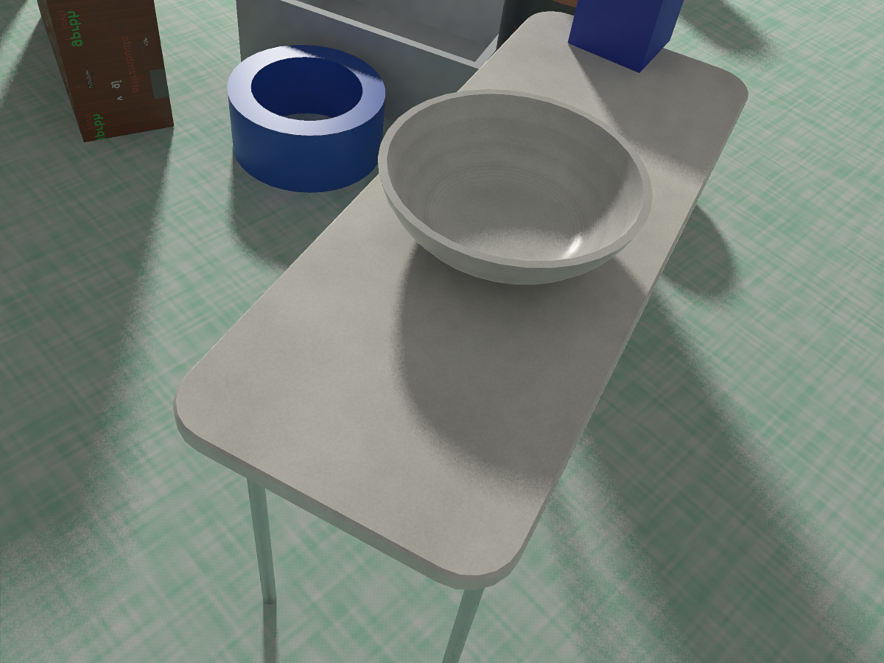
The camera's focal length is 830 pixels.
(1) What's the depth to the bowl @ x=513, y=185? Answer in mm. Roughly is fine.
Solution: The depth is 316 mm.
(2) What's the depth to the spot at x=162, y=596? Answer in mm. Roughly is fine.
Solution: The depth is 384 mm.
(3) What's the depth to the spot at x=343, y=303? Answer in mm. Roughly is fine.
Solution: The depth is 274 mm.
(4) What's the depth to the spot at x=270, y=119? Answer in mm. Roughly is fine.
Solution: The depth is 545 mm.
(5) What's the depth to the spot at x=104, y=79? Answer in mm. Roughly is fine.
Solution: The depth is 556 mm.
